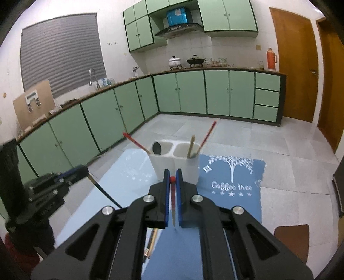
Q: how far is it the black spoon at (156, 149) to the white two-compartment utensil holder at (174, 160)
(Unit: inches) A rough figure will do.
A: 4
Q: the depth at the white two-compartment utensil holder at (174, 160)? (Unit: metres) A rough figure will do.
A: 0.35
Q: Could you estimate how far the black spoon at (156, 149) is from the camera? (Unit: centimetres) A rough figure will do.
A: 42
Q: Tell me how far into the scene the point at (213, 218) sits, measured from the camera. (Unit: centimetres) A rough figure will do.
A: 6
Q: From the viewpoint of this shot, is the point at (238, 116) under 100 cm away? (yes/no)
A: no
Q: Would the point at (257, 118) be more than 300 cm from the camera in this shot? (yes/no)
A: no
